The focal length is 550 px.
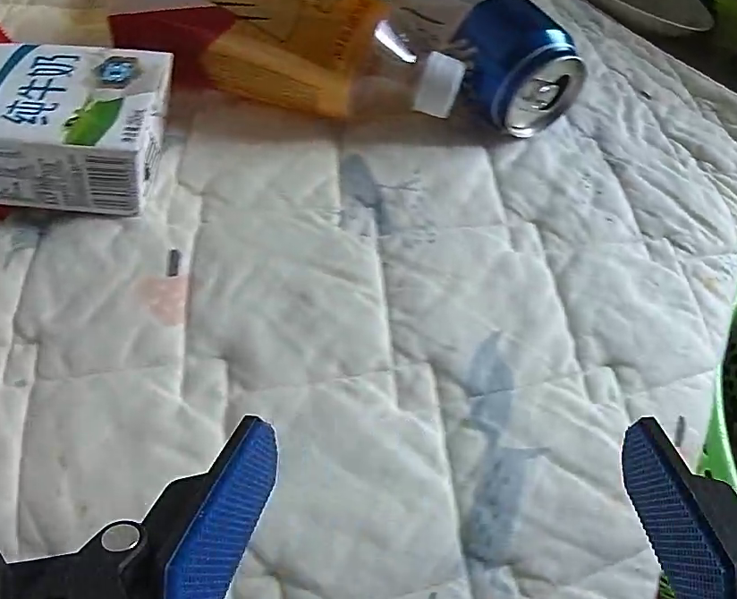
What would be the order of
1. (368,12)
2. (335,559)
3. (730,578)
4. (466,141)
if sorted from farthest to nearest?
(466,141)
(368,12)
(335,559)
(730,578)

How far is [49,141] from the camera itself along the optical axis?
181 millimetres

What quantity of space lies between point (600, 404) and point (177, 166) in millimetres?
213

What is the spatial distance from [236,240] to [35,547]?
0.474 feet

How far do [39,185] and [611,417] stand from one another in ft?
0.829

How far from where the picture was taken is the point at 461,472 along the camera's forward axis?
184 millimetres

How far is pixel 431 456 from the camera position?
0.610 feet

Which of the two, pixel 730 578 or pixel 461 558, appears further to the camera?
pixel 461 558

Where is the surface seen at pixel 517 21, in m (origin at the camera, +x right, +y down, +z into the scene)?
(0.070, -0.138, 0.241)

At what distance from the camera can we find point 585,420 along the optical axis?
199 mm

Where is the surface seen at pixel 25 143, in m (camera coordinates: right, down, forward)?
(-0.136, -0.058, 0.179)

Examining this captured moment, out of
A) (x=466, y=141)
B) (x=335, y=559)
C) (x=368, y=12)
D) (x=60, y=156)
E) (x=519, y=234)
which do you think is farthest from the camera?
(x=466, y=141)

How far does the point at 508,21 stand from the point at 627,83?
15.4cm

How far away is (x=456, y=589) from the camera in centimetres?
16.2

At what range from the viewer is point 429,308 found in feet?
0.717

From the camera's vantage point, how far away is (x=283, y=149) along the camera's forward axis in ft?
0.840

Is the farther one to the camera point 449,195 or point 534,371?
point 449,195

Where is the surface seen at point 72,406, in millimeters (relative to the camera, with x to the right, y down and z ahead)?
(-108, 38, 177)

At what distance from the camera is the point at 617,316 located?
0.749ft

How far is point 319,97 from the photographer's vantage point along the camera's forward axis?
24.2cm

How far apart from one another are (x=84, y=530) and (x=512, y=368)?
0.168 meters

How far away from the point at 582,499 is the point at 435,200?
0.145 metres
